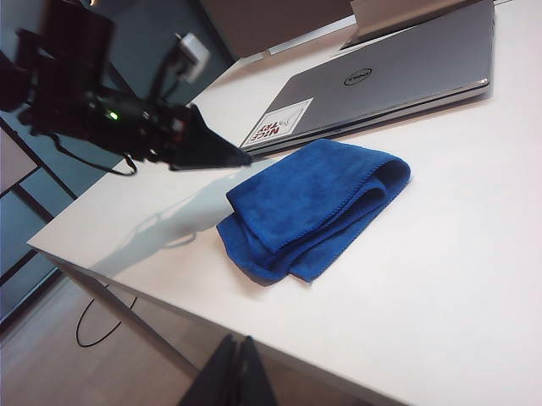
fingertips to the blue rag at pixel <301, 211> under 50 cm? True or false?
True
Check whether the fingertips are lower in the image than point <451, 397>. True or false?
False.
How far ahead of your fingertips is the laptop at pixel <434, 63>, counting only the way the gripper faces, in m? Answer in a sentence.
The gripper's remaining advance to be level with the laptop at pixel <434, 63> is 0.400 m.
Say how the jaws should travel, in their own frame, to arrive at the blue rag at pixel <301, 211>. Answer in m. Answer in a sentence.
Move the gripper 0.028 m right, 0.113 m down and 0.239 m forward.
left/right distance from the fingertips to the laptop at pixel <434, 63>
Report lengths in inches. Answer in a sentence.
The lateral shift required before the jaws line up with the laptop at pixel <434, 63> is 7.1 in right.
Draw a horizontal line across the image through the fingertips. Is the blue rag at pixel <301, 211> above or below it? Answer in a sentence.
The blue rag at pixel <301, 211> appears above the fingertips in the image.
